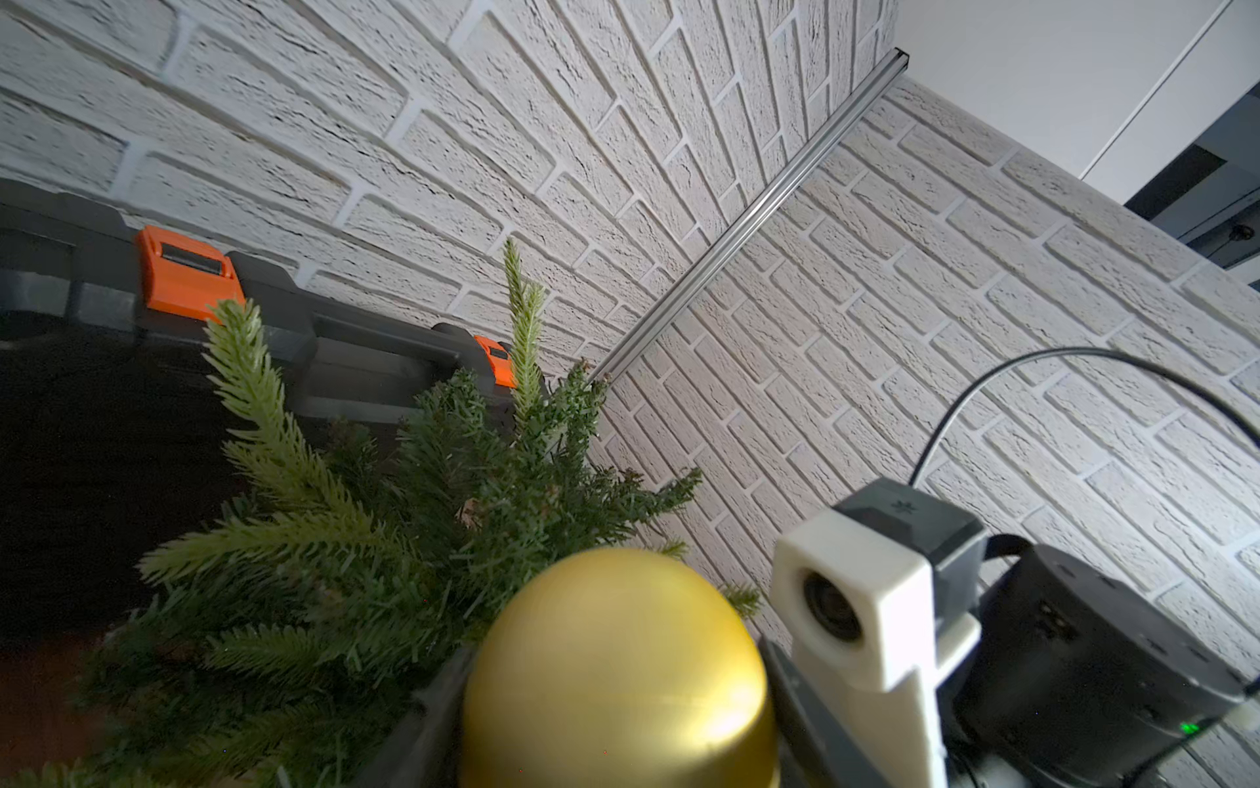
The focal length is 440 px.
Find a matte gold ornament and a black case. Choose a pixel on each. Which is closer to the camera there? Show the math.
Matte gold ornament: at (619, 671), depth ≈ 7.4 cm
Black case: at (115, 471), depth ≈ 22.9 cm
Depths: 7.4 < 22.9
Answer: matte gold ornament
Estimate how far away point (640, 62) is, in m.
0.48
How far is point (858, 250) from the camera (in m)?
0.76
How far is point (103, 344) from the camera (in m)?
0.19
